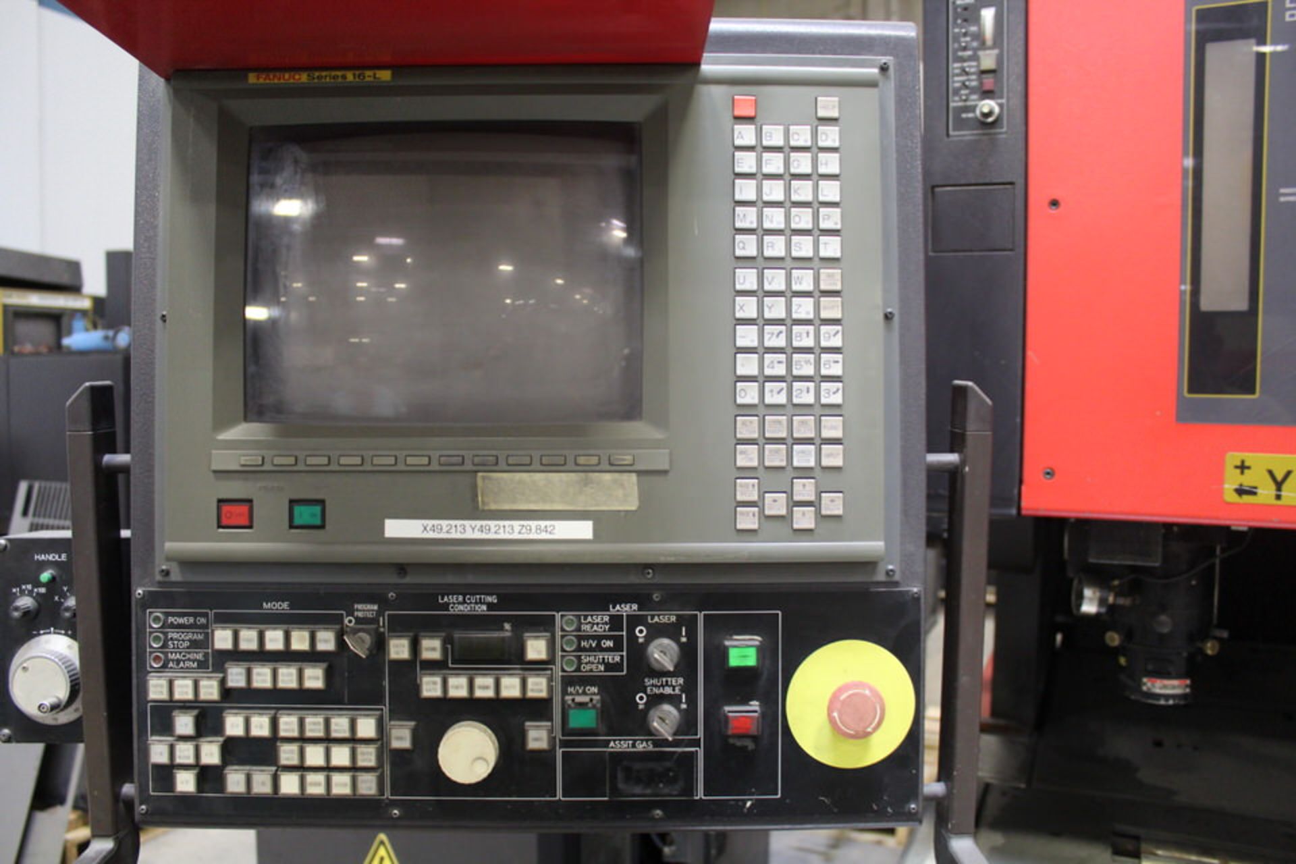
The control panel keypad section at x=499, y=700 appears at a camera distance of 0.780 metres.
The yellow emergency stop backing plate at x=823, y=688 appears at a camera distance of 0.777 metres.
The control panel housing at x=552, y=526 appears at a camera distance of 0.766 metres.
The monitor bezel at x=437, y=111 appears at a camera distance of 0.769 metres.
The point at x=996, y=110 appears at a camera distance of 0.848 metres.
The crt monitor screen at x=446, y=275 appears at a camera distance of 0.784 metres.
